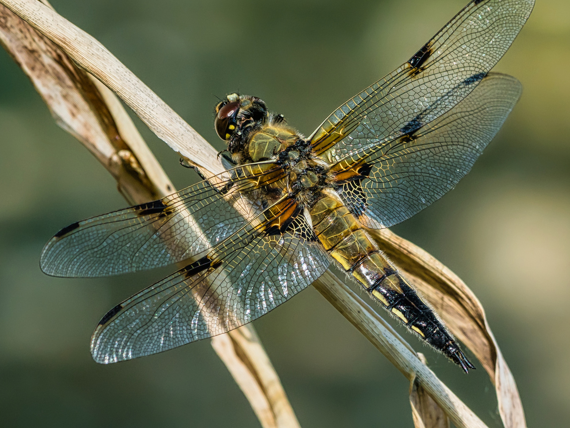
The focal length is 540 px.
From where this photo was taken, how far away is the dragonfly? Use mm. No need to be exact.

roughly 66 millimetres

